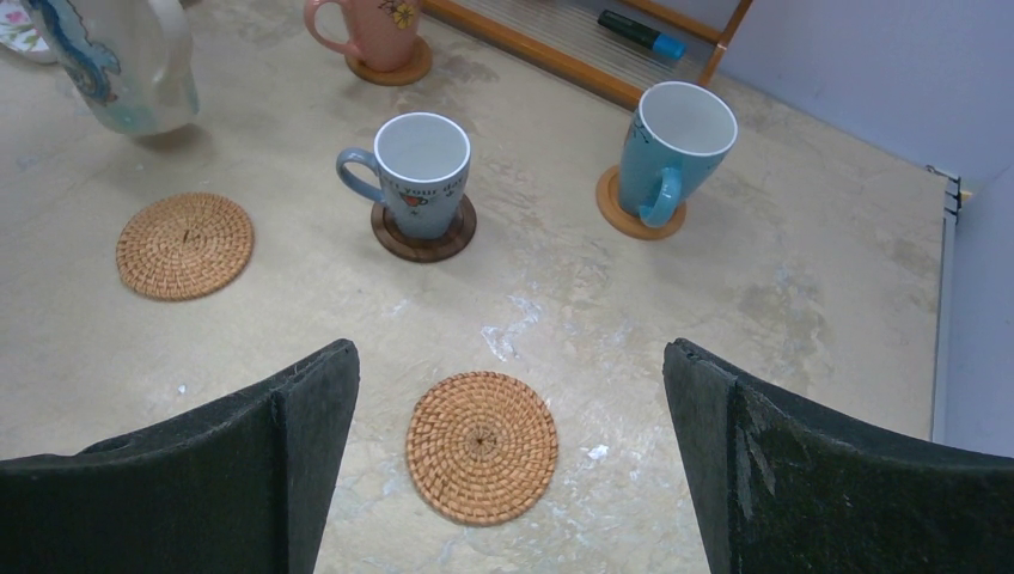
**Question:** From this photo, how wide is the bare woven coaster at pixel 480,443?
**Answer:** 4.2 inches

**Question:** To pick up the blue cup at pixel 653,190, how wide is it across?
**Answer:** 2.9 inches

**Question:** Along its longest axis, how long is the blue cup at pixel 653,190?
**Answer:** 4.6 inches

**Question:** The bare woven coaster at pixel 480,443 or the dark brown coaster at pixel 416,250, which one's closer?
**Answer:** the bare woven coaster

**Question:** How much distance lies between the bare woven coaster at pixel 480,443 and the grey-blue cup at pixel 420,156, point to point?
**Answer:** 8.6 inches

